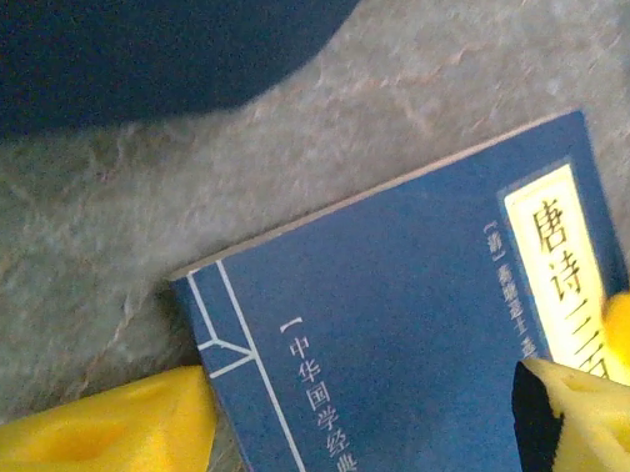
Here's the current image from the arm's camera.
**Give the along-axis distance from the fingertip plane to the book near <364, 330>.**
About 1.4 centimetres.

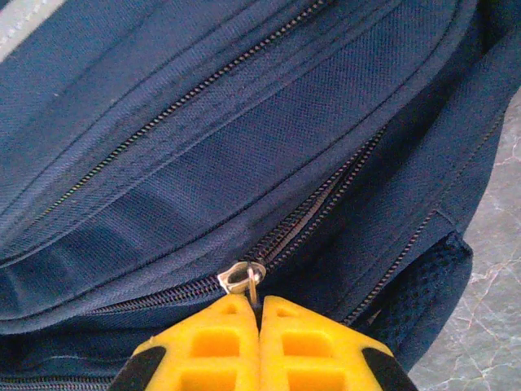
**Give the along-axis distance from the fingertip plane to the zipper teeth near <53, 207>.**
About 2.2 centimetres.

